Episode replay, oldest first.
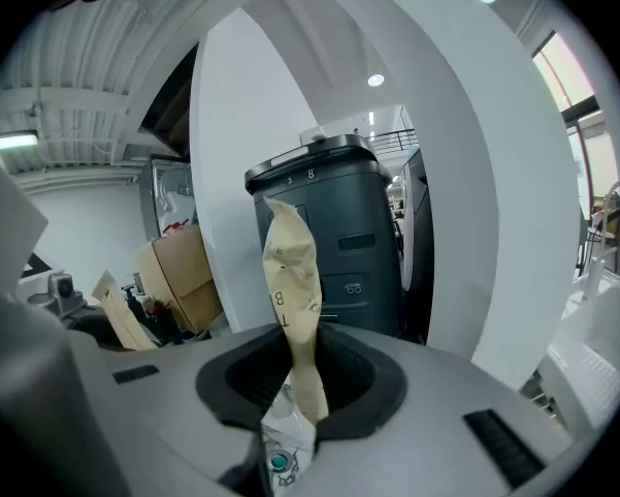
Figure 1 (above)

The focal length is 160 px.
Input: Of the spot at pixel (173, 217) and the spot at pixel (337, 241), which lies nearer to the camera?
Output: the spot at pixel (337, 241)
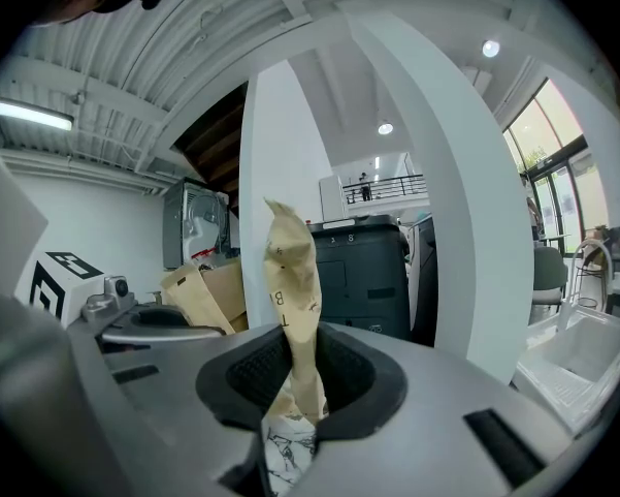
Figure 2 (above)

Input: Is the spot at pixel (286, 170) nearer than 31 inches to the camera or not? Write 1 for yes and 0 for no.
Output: 0
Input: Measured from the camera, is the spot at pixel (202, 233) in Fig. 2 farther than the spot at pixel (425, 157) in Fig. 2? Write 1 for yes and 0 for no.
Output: 1
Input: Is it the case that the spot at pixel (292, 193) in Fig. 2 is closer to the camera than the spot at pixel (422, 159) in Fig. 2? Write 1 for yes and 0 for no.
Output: 0
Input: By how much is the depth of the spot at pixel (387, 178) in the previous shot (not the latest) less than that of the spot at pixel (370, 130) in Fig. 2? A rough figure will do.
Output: 145 inches
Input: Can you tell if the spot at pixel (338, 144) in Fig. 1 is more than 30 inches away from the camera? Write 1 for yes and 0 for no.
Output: 0
